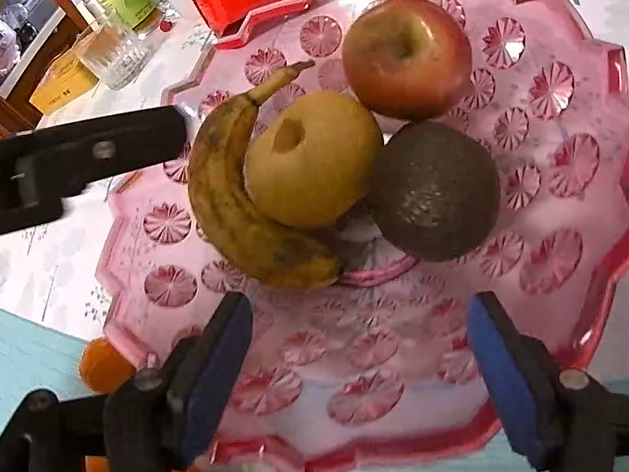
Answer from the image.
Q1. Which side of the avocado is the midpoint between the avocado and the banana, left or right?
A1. left

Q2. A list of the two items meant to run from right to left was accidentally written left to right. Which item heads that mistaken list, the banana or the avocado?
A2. the banana

